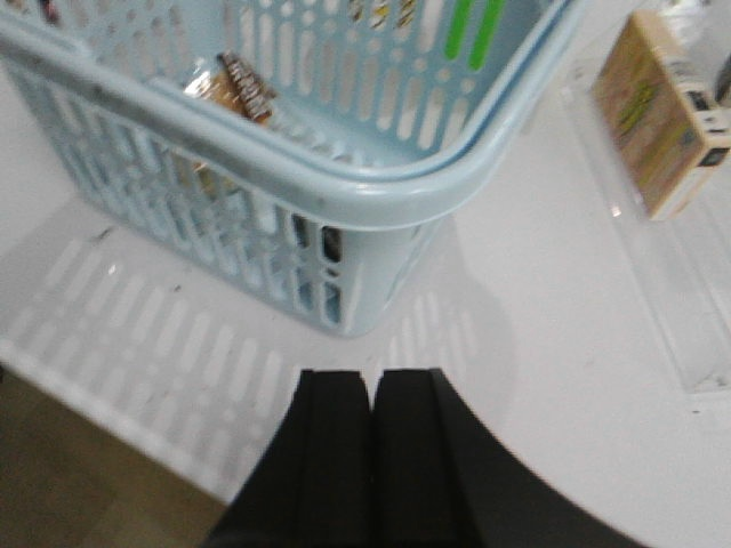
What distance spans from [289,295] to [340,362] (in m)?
0.060

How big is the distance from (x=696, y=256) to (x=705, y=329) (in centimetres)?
6.6

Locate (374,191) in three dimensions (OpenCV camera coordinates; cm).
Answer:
(0.4, -2.6, 20.9)

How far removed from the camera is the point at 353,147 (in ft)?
1.534

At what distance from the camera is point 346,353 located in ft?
1.233

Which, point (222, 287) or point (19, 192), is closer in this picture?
point (222, 287)

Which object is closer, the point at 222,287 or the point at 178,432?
the point at 178,432

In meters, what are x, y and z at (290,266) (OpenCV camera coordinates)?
(-0.040, 0.003, 0.317)

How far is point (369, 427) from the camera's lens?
9.7 centimetres

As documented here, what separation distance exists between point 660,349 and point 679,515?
10.9 centimetres

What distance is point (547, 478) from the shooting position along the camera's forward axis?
1.112ft

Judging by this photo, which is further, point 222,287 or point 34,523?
point 34,523

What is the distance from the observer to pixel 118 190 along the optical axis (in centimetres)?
36.5

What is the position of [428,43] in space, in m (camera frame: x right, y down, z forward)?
(0.046, -0.149, 0.389)

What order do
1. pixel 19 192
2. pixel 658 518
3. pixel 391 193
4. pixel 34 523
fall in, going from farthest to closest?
pixel 34 523, pixel 19 192, pixel 658 518, pixel 391 193

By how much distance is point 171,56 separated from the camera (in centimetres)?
45.6

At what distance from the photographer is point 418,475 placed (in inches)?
3.25

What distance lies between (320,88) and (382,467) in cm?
41.2

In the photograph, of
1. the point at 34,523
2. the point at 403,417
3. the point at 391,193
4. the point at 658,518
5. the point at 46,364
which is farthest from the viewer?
the point at 34,523

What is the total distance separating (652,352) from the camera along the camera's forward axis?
15.42 inches

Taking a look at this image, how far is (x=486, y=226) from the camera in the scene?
0.444 meters

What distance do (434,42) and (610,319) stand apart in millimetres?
229

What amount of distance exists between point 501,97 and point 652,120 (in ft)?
0.843
